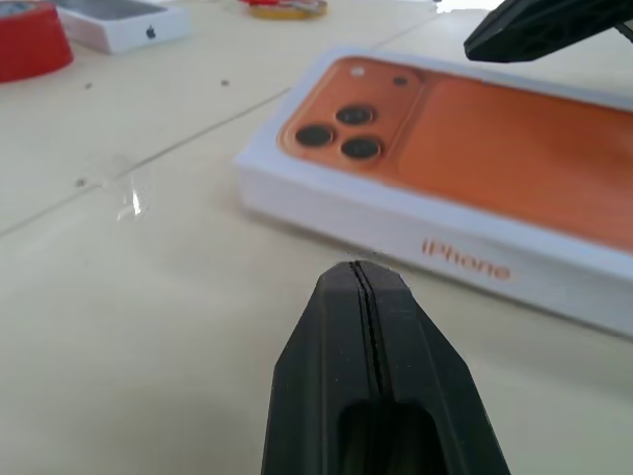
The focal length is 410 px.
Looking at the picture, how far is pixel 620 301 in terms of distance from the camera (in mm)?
128

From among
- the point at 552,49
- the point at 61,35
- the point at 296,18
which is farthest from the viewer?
the point at 296,18

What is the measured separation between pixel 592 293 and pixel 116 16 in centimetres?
47.7

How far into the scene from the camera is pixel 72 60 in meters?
0.388

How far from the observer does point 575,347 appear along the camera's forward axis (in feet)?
0.421

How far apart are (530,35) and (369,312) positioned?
0.565 feet

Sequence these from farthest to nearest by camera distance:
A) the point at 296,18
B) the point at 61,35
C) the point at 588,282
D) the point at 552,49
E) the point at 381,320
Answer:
the point at 296,18 → the point at 61,35 → the point at 552,49 → the point at 588,282 → the point at 381,320

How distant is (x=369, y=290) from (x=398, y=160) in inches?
3.64

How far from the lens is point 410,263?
0.156 metres

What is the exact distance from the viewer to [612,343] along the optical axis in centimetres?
12.9

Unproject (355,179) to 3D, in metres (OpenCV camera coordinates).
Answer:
(0.015, -0.022, 0.153)

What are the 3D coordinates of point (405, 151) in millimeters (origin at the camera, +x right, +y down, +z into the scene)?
(35, -34, 161)

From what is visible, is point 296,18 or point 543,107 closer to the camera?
point 543,107

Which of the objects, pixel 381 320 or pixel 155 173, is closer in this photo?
pixel 381 320

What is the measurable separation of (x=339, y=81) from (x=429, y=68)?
4.4cm

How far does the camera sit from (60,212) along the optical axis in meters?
0.195

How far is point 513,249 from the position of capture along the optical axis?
132 millimetres

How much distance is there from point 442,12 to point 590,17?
0.468 m

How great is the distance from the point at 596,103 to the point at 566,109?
0.013 metres

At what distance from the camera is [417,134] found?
16.6 cm

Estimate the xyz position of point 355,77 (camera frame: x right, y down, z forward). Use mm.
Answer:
(19, -75, 193)

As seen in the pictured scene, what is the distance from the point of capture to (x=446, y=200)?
144 millimetres

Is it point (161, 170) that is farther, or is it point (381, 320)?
point (161, 170)
